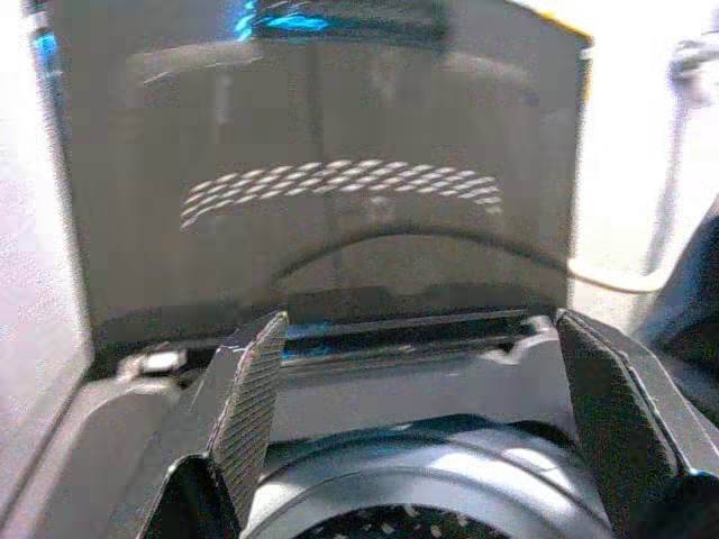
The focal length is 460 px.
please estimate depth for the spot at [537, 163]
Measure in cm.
About 41.2 centimeters
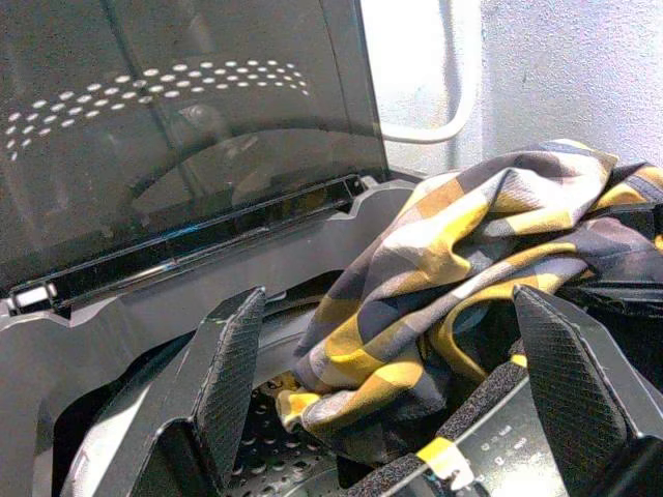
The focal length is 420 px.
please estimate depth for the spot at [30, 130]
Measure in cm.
About 33.8 centimeters
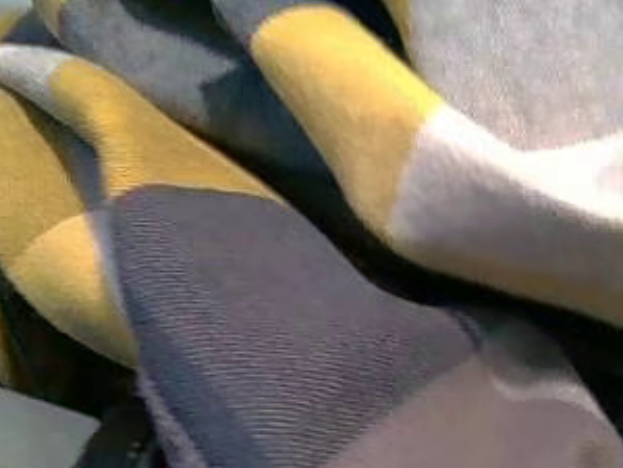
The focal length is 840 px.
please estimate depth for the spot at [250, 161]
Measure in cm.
About 10.0 centimeters
